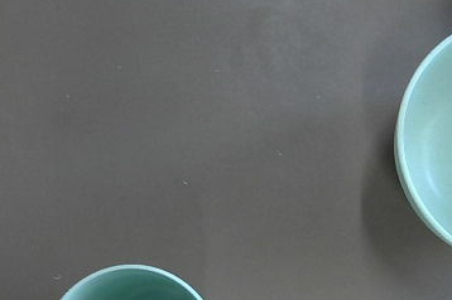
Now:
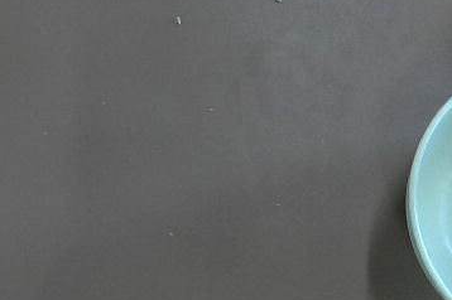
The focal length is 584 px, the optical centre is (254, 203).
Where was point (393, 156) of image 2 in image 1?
[381, 108]
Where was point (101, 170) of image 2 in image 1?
[120, 128]
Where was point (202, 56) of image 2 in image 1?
[207, 22]
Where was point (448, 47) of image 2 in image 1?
[428, 9]
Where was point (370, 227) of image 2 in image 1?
[362, 171]
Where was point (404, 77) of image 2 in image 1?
[389, 37]
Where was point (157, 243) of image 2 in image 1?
[173, 191]
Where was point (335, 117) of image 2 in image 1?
[328, 75]
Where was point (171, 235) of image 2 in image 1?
[185, 183]
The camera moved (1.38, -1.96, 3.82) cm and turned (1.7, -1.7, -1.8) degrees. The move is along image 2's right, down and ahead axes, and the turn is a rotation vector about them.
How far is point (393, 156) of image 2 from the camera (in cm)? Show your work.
In image 1: (381, 108)
Lens distortion: small
Corrected for the turn = (381, 108) rotated by (-1.7, 1.7, 1.8) degrees = (401, 129)
Parallax in y = 129 - 156 = -27 px
Pixels from centre = 129 - 203 = -74 px
Depth = (focal length · move down - pixels from centre · move ahead) / parallax = (584 · (-1.96) - (-74) · 3.82) / (-27) = (-1144.64 - (-282.68)) / (-27) = -861.96 / (-27) = 31.9 cm
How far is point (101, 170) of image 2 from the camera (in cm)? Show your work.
In image 1: (120, 128)
Lens distortion: small
Corrected for the turn = (120, 128) rotated by (-1.7, 1.7, 1.8) degrees = (141, 142)
Parallax in x = 141 - 101 = 40 px
Pixels from centre = 141 - 254 = -113 px
Depth = (focal length · move right - pixels from centre · move ahead) / parallax = (584 · 1.38 - (-113) · 3.82) / 40 = (805.92 - (-431.66)) / 40 = 1237.58 / 40 = 30.9 cm
